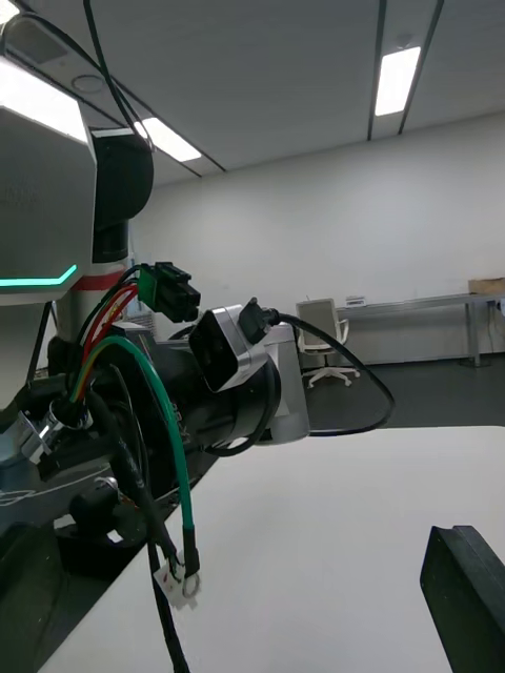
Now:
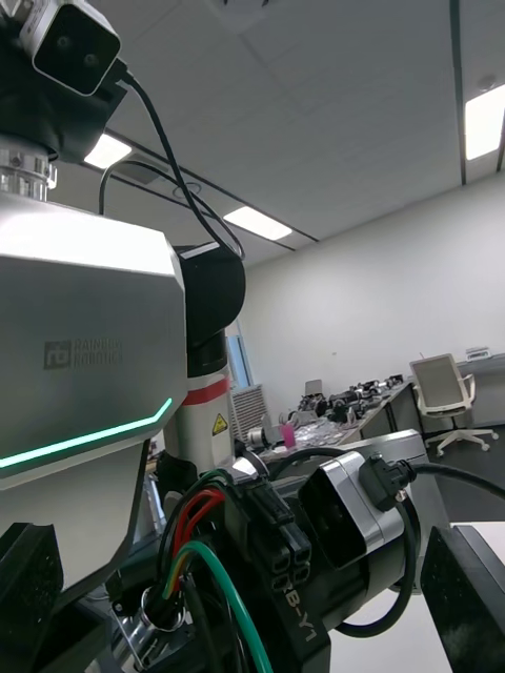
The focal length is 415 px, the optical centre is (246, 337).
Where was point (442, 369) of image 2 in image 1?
[323, 311]
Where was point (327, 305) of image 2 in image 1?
[227, 238]
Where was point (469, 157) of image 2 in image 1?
[377, 113]
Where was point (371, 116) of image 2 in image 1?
[295, 46]
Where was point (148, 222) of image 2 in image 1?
hidden
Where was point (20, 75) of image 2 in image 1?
out of view
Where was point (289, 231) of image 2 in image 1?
[198, 155]
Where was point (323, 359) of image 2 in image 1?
[217, 291]
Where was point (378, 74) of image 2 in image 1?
[307, 0]
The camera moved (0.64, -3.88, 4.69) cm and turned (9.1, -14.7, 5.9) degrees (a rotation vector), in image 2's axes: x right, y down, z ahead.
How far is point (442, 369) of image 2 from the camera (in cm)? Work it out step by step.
Same point in image 1: (323, 311)
Lens distortion: small
Without the rotation = (323, 311) rotated by (-9.1, 14.7, -5.9) degrees = (442, 364)
Disparity in y = 364 - 369 = -5 px, too small to triangulate
Depth by eye: about 390.7 cm
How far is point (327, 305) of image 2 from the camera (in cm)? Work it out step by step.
Same point in image 1: (227, 238)
Lens distortion: small
Without the rotation = (227, 238) rotated by (-9.1, 14.7, -5.9) degrees = (327, 302)
Disparity in y = 302 - 305 = -3 px, too small to triangulate
Depth by eye: about 504.5 cm
